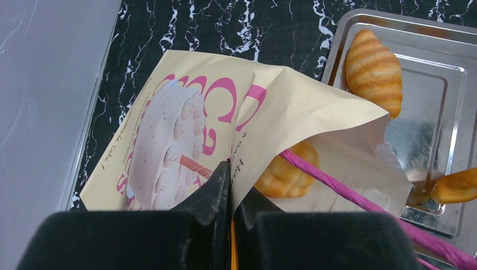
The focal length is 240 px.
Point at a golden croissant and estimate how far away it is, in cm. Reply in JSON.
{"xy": [373, 67], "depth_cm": 32.6}
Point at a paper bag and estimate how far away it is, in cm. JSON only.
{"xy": [223, 108], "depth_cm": 15.8}
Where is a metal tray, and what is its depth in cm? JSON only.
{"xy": [430, 134], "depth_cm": 33.6}
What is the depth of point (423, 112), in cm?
34.5
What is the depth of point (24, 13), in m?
0.337
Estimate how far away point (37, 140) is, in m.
0.370
